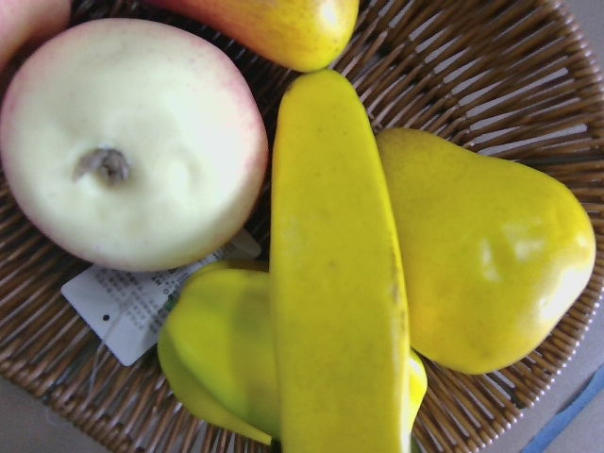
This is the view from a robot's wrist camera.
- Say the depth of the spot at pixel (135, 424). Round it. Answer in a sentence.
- I'd say 17 cm.
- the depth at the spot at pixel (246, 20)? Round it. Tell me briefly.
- Estimated at 13 cm.
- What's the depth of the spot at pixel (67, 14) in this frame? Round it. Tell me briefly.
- Maybe 14 cm.
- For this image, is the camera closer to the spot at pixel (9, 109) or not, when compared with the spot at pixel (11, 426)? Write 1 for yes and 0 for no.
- 1
